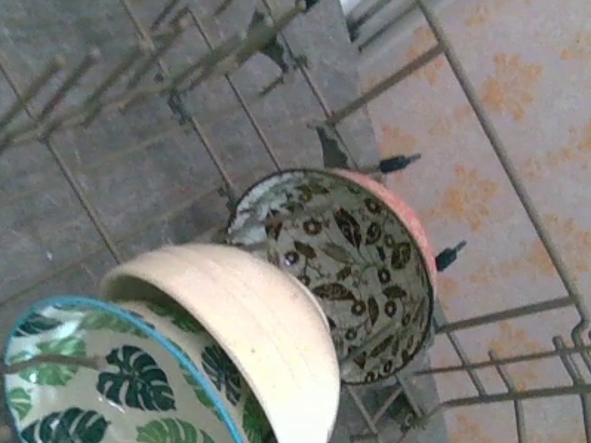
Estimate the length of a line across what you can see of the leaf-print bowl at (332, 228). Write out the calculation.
True size ~ 10.8 cm
Opposite edges: (276, 174), (421, 348)
Apparent size = sqrt((421 - 276)**2 + (348 - 174)**2) = 226 px
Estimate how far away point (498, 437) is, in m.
0.489
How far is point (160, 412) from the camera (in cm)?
26.9
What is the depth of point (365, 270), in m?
0.330
